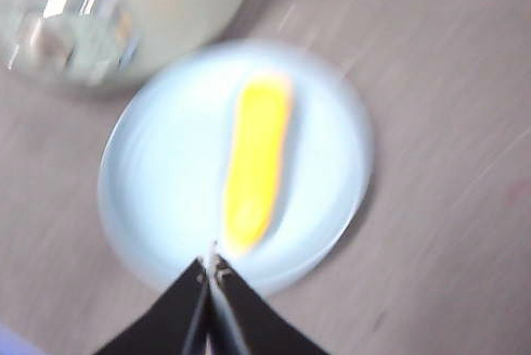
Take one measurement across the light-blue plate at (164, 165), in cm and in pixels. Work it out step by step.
Physical size ≈ 20.3 cm
Opposite edges: (103, 158), (369, 174)
Size in the image = √((369 − 103)² + (174 − 158)²) = 266 px
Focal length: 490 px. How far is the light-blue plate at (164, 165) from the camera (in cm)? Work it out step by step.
Depth = focal length × physical size / size in the image = 490 × 20.3 / 266 = 37.4 cm
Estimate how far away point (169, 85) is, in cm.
41.5
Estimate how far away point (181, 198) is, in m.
0.381
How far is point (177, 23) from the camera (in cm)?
38.2
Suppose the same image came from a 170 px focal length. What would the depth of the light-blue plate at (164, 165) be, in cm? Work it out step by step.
Depth = focal length × physical size / size in the image = 170 × 20.3 / 266 = 13.0 cm
